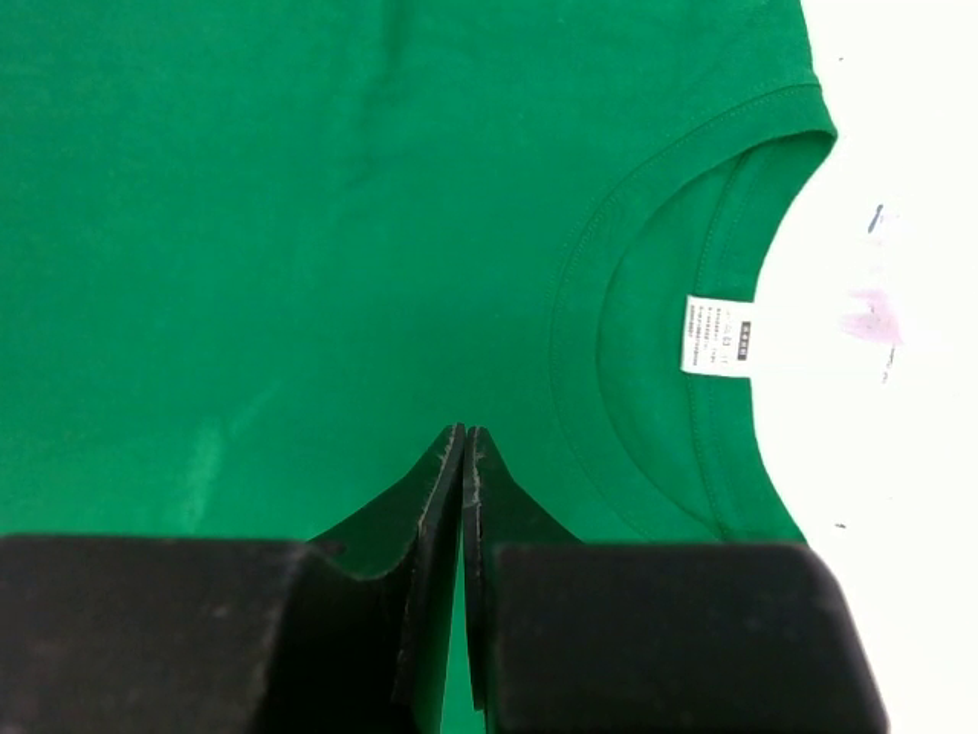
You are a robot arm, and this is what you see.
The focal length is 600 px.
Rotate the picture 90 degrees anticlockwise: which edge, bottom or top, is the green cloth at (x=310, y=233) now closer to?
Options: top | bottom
bottom
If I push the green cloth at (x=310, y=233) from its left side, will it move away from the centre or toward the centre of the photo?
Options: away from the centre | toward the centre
toward the centre
